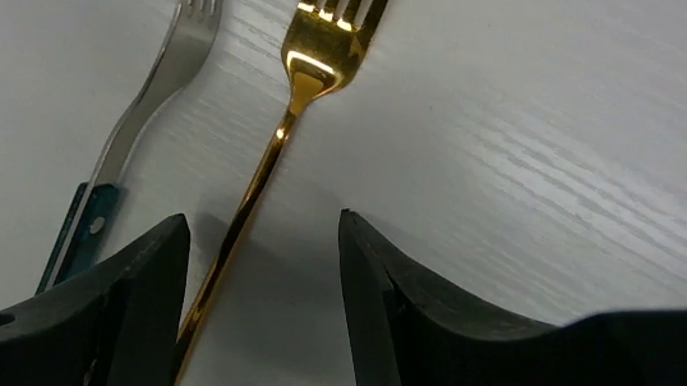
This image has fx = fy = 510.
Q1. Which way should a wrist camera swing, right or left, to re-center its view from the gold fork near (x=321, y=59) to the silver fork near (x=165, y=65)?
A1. left

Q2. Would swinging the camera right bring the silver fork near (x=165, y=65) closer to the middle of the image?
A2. no

